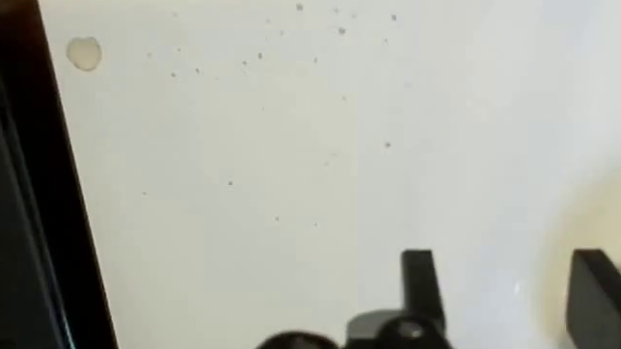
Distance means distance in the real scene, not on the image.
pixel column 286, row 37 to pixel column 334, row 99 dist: 35 millimetres
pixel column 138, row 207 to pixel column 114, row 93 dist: 49 millimetres
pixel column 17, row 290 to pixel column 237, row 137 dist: 107 millimetres
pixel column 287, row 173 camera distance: 324 millimetres
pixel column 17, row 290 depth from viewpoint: 282 millimetres
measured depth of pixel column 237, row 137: 317 millimetres
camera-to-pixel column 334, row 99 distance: 325 millimetres
